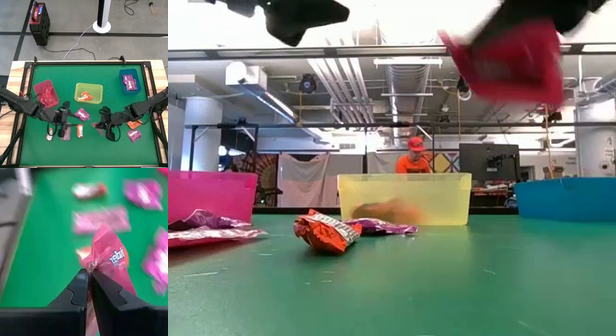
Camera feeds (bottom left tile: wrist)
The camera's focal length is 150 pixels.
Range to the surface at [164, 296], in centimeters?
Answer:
22.2cm
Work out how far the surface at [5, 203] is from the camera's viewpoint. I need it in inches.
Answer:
77.5in
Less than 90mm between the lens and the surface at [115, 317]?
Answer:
yes
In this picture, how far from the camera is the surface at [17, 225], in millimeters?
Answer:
386mm
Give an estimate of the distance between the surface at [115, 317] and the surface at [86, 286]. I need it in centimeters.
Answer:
2.1cm
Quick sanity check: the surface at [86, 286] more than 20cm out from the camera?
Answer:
no
